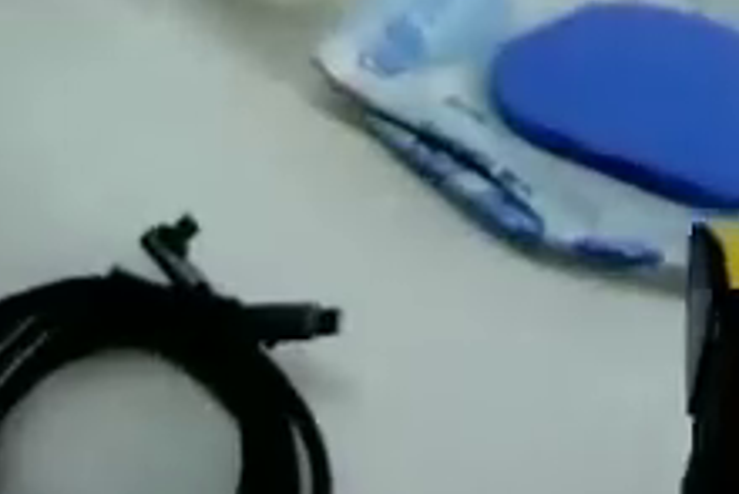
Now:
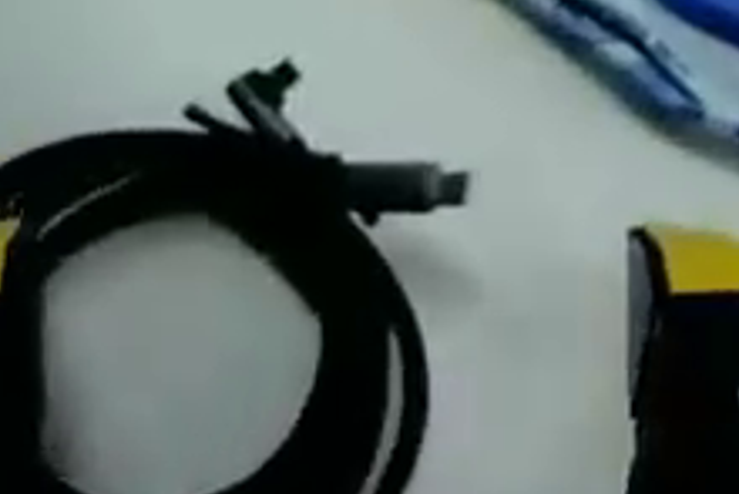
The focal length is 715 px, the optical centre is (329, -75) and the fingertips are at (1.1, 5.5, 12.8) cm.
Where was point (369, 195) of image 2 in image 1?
[264, 329]
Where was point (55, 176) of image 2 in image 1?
[5, 321]
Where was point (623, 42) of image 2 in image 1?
[472, 172]
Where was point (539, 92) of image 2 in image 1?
[399, 226]
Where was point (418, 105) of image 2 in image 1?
[297, 246]
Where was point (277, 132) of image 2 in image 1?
[187, 279]
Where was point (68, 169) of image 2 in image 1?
[16, 315]
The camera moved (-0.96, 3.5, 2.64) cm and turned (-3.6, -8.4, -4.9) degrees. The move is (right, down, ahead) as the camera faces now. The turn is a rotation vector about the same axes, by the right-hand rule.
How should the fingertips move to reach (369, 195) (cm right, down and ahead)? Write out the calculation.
Match in image 1: (264, 329)
Lens distortion: too large to triangulate
Depth ≈ 12.8 cm
Right of the camera ≈ 0.8 cm
Down from the camera ≈ 5.1 cm
Offset = (right, down, depth) - fingertips = (0.8, 5.1, 12.8) - (1.1, 5.5, 12.8) = (-0.3, -0.4, 0.0) cm
Between the fingers? yes
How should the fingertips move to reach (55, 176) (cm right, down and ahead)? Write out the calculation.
Match in image 1: (5, 321)
Lens distortion: too large to triangulate
Depth ≈ 14.7 cm
Right of the camera ≈ -6.2 cm
Down from the camera ≈ 5.7 cm
Offset = (right, down, depth) - fingertips = (-6.2, 5.7, 14.7) - (1.1, 5.5, 12.8) = (-7.3, 0.2, 1.9) cm
Between the fingers? no
